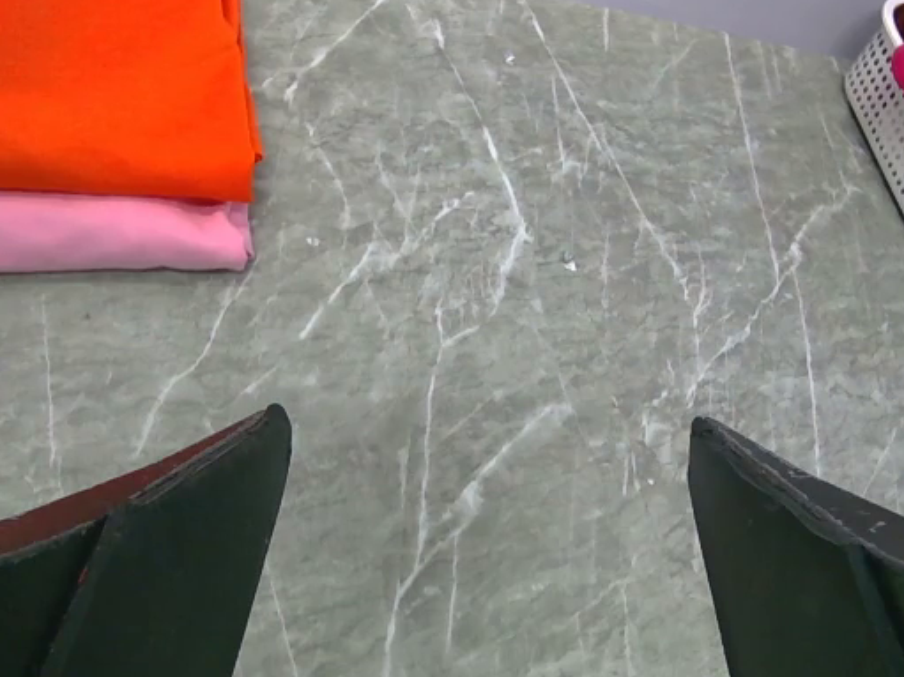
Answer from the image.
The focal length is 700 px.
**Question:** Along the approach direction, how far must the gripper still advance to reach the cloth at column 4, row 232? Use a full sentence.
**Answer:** The along-axis distance from the fingertips to the cloth at column 4, row 232 works out to 16.3 cm.

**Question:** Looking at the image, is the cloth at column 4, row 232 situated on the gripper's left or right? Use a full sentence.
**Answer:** From the hand's current position, the cloth at column 4, row 232 is to the left.

